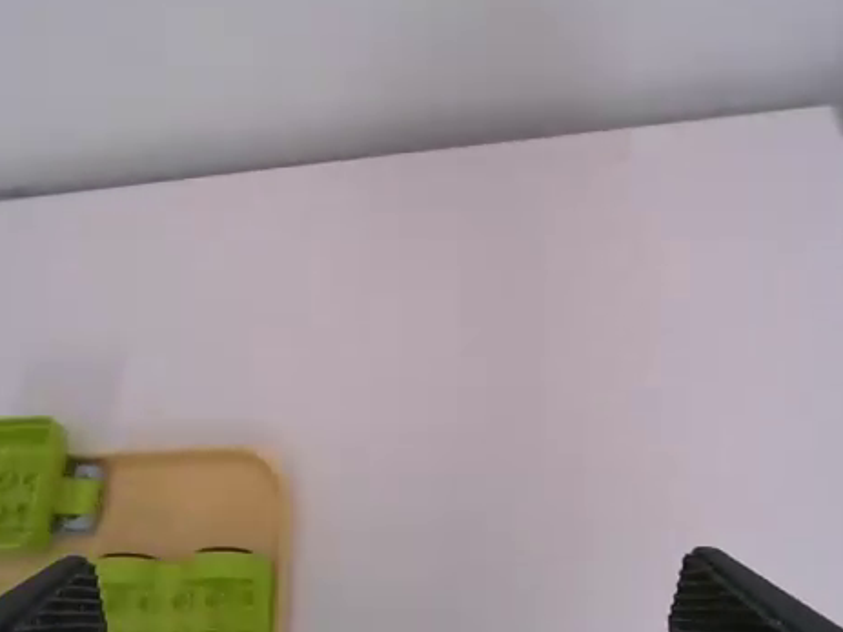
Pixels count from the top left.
Relative to the tan tray seen at x=264, y=519, the gripper is on the right.
Direction to move the gripper sideways, toward the green block seen at x=190, y=625: left.
the on-screen vertical direction for getting the green block seen at x=190, y=625 to the tan tray seen at x=264, y=519 is up
